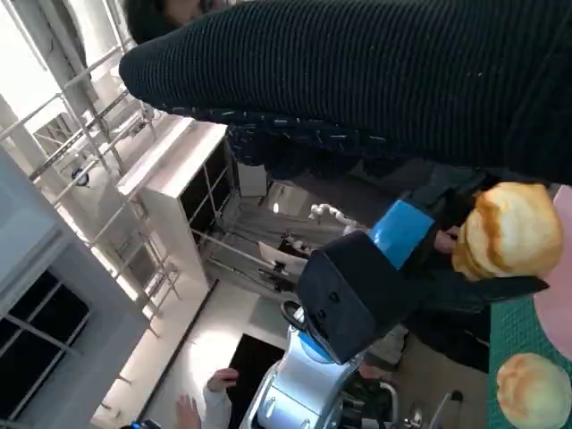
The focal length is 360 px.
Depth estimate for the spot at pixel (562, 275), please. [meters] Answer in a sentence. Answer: The spot at pixel (562, 275) sits 0.284 metres from the camera.
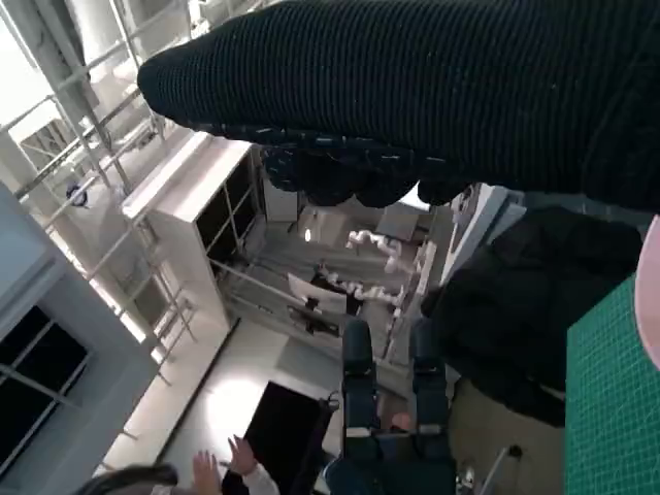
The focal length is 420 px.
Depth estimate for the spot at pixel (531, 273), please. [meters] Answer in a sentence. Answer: The spot at pixel (531, 273) sits 1.137 metres from the camera.
